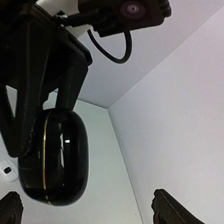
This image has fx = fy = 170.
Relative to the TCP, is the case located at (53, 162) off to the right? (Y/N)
N

